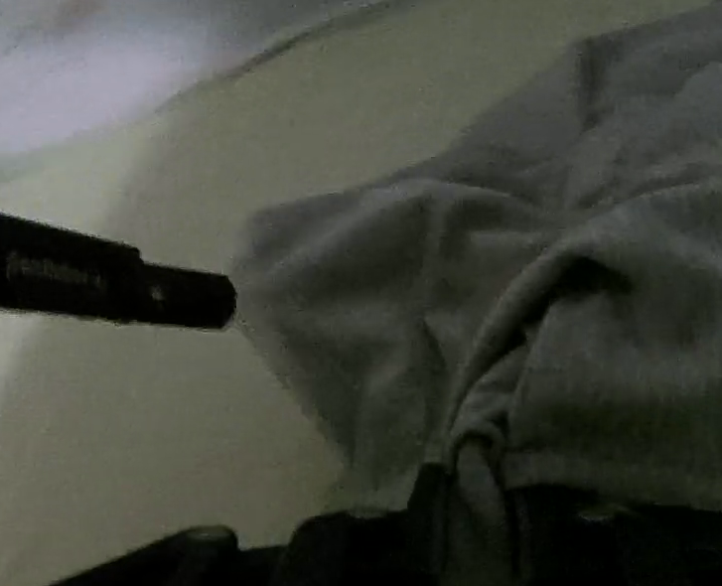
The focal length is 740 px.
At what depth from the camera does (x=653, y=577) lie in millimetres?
73

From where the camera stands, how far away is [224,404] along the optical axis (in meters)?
0.28

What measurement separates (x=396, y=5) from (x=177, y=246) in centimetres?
22.3

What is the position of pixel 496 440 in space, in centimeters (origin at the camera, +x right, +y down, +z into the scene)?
(2.6, 2.9, 14.2)

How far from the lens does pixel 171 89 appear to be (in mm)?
597

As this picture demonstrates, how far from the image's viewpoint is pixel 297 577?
0.08m

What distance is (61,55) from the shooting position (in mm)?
665

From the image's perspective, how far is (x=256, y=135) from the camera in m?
0.44

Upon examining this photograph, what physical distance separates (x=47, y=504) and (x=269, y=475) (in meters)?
0.13

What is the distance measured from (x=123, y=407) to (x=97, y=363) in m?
0.05

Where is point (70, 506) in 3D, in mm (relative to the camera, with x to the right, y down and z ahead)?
(-129, 90, 294)

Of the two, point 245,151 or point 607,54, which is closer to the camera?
point 607,54

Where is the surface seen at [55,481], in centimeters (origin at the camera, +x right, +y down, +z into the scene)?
(-14.3, 8.4, 31.2)

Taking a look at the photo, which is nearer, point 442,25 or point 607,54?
point 607,54

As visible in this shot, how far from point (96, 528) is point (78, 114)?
1.633 ft

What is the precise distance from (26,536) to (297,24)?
404 millimetres

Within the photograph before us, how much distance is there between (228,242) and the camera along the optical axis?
1.203ft

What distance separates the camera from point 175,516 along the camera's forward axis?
0.835ft

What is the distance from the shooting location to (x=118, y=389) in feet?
1.08
